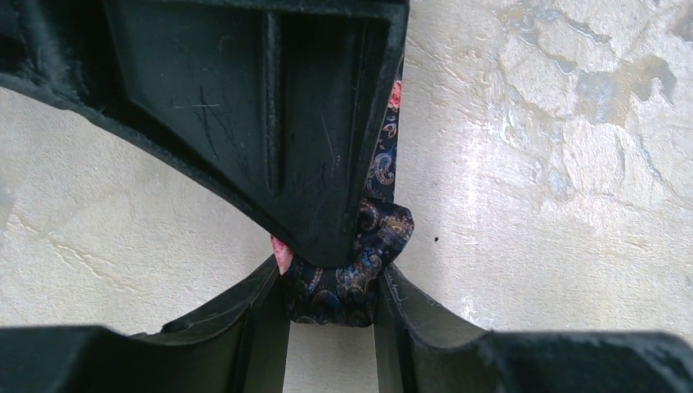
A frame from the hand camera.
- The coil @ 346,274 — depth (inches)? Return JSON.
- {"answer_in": 4.6}
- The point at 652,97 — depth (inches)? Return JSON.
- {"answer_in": 6.4}
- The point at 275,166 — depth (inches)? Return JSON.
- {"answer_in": 3.4}
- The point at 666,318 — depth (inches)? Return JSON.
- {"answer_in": 6.3}
